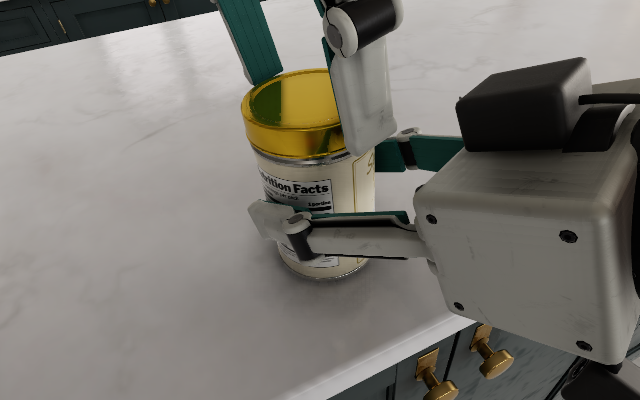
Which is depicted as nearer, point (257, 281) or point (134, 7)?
point (257, 281)

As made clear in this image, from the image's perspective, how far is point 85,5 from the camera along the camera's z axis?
5.489 feet

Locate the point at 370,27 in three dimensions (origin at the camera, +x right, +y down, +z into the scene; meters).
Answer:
(0.018, -0.060, 0.128)

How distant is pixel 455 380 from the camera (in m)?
0.41

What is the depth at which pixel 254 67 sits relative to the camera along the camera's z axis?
0.24 m

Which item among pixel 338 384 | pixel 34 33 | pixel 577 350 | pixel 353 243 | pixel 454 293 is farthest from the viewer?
pixel 34 33

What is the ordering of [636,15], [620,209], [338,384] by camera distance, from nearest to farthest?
[620,209] → [338,384] → [636,15]

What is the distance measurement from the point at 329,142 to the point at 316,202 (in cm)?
4.3

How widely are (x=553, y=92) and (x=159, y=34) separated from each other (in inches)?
34.96

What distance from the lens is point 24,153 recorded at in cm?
46.5

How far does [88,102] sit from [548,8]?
2.697 feet

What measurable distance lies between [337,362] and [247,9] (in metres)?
0.22

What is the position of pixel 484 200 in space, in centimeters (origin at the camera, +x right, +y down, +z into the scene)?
(5.1, 0.0, 11.3)

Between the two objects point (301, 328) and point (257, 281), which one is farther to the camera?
point (257, 281)

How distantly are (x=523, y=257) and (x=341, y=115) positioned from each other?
0.09 meters

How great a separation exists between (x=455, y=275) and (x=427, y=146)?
0.11 m

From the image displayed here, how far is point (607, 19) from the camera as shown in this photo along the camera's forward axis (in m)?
0.62

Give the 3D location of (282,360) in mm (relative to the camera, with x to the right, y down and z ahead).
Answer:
(-23, 100, 230)

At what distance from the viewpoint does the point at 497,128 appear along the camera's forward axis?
130 millimetres

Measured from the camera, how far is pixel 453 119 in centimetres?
42.5

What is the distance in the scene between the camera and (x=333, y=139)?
19.3 centimetres

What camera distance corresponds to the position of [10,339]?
261 mm
